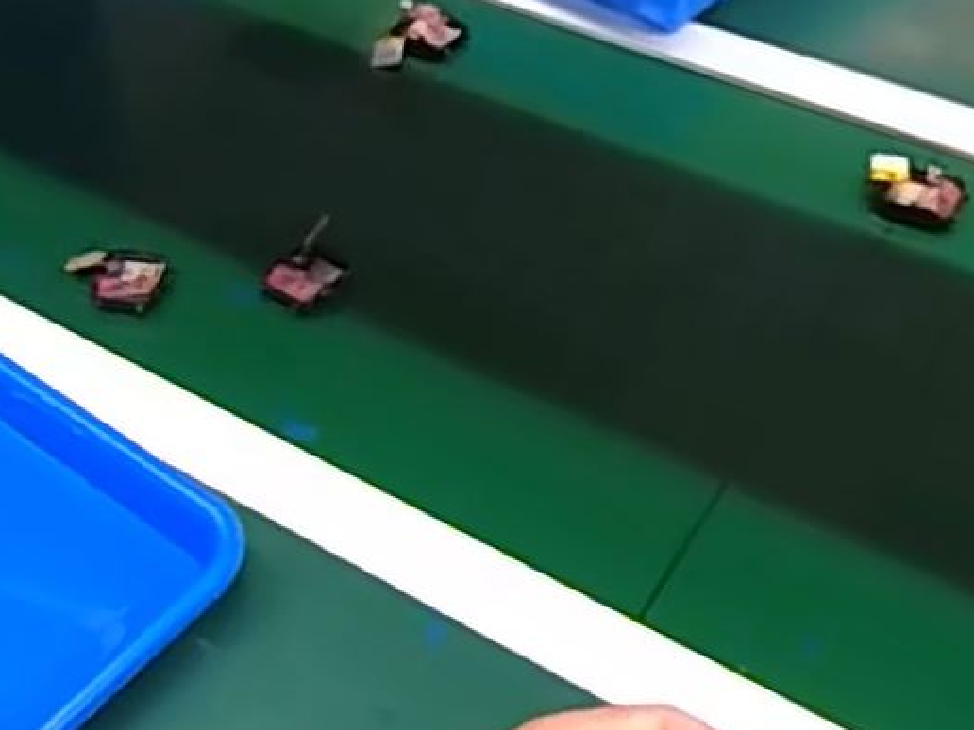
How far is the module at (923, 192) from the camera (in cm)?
73.6
